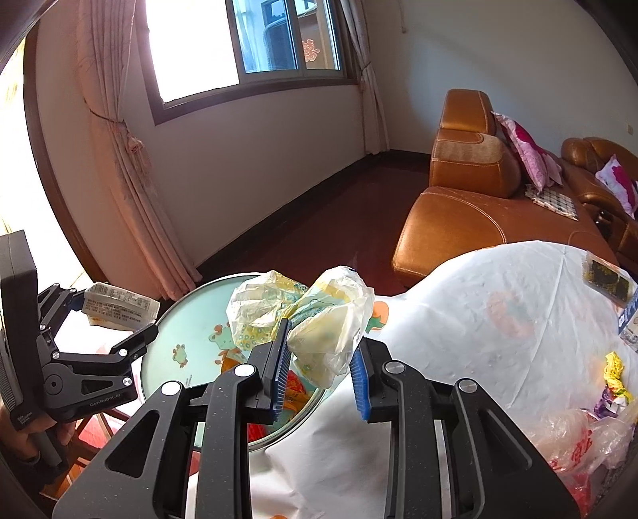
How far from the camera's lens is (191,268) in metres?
1.024

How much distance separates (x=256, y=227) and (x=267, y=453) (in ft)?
4.645

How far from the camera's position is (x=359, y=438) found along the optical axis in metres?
0.128

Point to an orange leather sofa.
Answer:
[467, 207]

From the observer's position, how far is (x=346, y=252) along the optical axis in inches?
53.52

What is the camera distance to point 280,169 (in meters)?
1.499

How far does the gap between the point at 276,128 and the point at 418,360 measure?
59.95 inches

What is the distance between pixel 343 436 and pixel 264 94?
1.560m

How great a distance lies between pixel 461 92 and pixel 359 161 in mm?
1282

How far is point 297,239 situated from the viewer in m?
1.513

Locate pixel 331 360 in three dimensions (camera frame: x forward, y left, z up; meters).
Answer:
(0.109, -0.007, -0.046)

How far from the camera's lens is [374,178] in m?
2.132

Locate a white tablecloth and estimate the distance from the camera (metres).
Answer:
[479, 339], 0.172 metres

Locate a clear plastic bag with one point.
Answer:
(578, 443)

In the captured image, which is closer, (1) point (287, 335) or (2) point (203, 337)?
(1) point (287, 335)

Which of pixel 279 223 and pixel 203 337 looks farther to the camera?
pixel 279 223

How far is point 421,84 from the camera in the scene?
5.772 ft

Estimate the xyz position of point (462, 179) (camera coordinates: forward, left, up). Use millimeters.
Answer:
(880, -632, 357)

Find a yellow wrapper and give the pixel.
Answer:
(614, 371)

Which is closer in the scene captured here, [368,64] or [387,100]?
[368,64]

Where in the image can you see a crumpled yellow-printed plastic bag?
[303,315]

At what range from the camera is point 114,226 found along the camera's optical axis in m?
0.760
